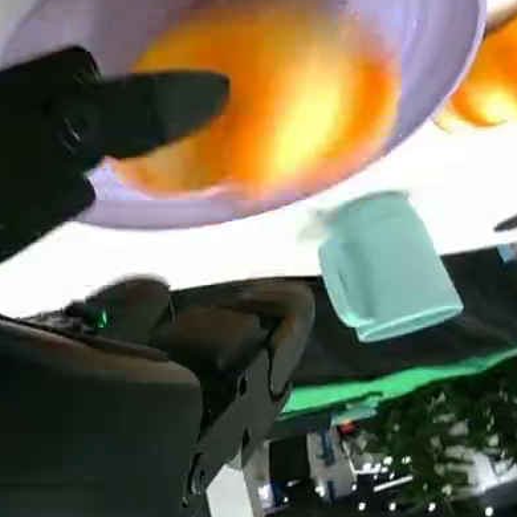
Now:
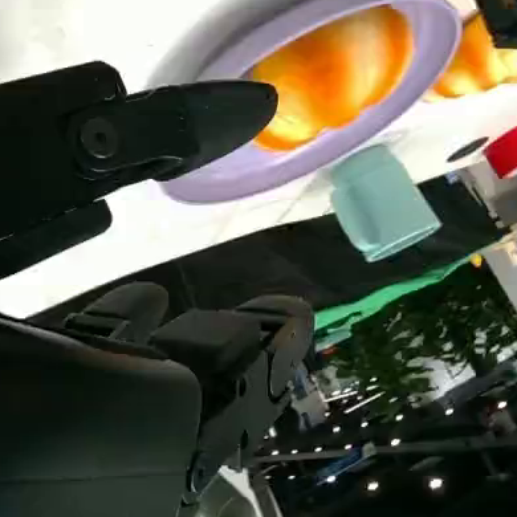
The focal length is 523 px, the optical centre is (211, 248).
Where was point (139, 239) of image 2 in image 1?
[65, 268]
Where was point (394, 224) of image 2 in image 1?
[397, 298]
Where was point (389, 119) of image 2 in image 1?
[387, 148]
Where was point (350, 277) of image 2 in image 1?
[366, 352]
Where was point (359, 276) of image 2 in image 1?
[378, 352]
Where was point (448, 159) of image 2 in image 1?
[496, 228]
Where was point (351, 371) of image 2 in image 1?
[381, 449]
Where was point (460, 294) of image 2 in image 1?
[513, 386]
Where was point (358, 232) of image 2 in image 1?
[346, 302]
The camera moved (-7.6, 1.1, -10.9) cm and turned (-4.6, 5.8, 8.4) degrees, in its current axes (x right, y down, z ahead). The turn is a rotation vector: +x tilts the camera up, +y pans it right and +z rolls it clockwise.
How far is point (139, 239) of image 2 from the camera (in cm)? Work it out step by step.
In image 1: (65, 268)
Lens distortion: small
Corrected for the turn = (65, 268) rotated by (4.6, -5.8, -8.4) degrees = (8, 252)
Disparity in x = 8 − 139 = -131 px
Pixels from centre = 8 − 211 = -203 px
Depth = (focal length × move right − pixels from centre × move ahead) / disparity = (523 × (-7.6) − (-203) × (-10.9)) / (-131) = (-3974.8 − 2212.7) / (-131) = -6187.5 / (-131) = 47.2 cm
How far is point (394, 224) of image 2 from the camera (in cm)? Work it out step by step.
In image 1: (397, 298)
Lens distortion: small
Corrected for the turn = (397, 298) rotated by (4.6, -5.8, -8.4) degrees = (341, 232)
Disparity in x = 341 − 394 = -53 px
Pixels from centre = 341 − 211 = 130 px
Depth = (focal length × move right − pixels from centre × move ahead) / disparity = (523 × (-7.6) − 130 × (-10.9)) / (-53) = (-3974.8 − (-1417)) / (-53) = -2557.8 / (-53) = 48.3 cm
